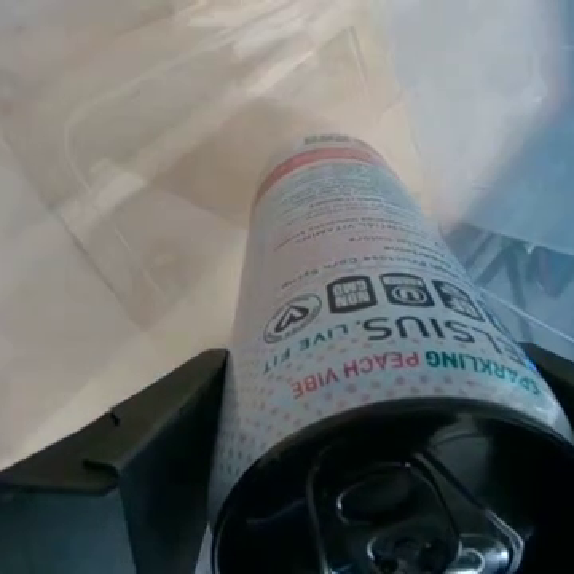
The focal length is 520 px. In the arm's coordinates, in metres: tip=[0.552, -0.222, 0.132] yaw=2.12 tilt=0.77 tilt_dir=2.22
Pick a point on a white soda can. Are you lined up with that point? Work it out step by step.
White soda can: at (367, 271)
Spot straight below the gripper: (121, 268)
Gap right in the image ≈ -0.005 m (measured parallel to the ground, though from here the point appears right of the landing spot)
Gap up in the image ≈ 0.024 m
Image right, in the arm's axes = (cos(yaw), sin(yaw)) = (cos(2.12), sin(2.12)) = (-0.522, 0.853)
Image up, in the arm's axes = (-sin(yaw), cos(yaw)) = (-0.853, -0.522)
Move = gap right · image right + gap up · image up = -0.005 · (-0.522, 0.853) + 0.024 · (-0.853, -0.522) = (-0.018, -0.017) m
Target = tip + move = (0.552, -0.222) + (-0.018, -0.017) = (0.534, -0.239) m
Length of the move = √((-0.018)² + (-0.017)²) = 0.025 m
Lined up (within 0.02 m)? 0.025 ≥ 0.02, so no
